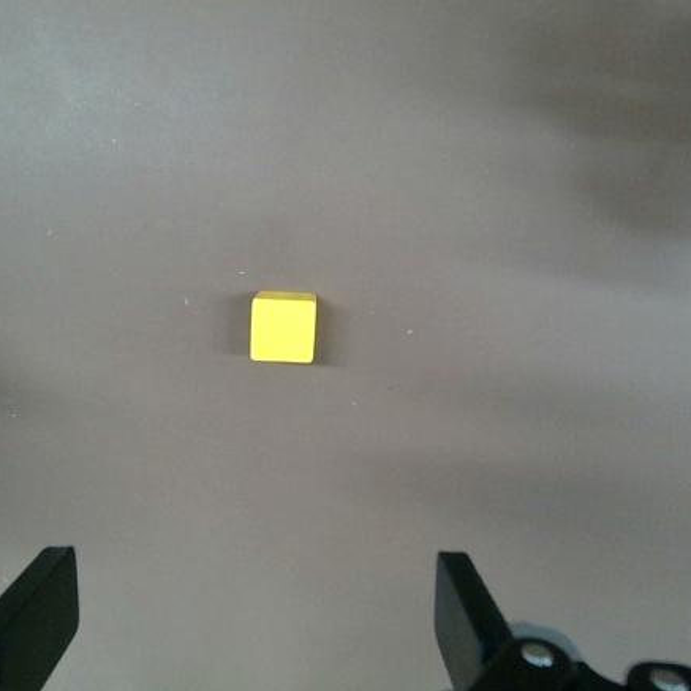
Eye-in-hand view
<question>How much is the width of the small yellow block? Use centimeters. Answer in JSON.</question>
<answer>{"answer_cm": 4.9}</answer>
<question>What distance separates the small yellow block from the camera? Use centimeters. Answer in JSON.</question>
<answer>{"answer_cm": 48.0}</answer>
